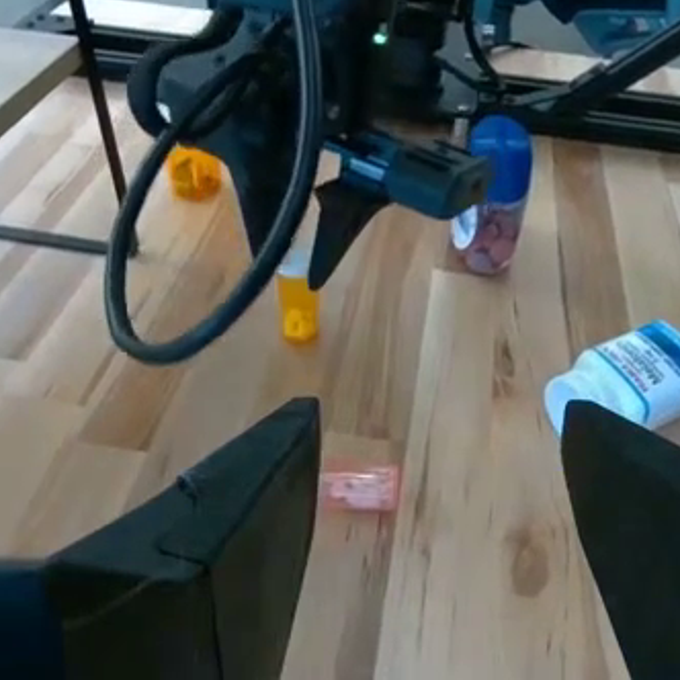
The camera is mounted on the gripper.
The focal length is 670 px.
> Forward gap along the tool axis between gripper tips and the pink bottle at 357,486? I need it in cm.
19.1
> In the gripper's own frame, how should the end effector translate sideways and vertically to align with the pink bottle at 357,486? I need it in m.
0.029 to the left, 0.141 down
